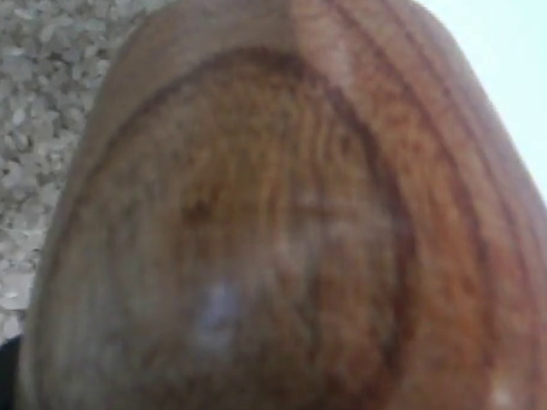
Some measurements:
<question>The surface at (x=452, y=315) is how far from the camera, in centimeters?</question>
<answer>6.4 centimeters</answer>
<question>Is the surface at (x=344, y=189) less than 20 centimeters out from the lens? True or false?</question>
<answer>true</answer>
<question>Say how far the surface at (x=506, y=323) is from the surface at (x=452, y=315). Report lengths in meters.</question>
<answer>0.007 meters</answer>
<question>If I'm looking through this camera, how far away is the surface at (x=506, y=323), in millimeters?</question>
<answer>66 millimeters</answer>
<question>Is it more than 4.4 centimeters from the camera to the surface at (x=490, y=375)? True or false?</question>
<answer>true</answer>
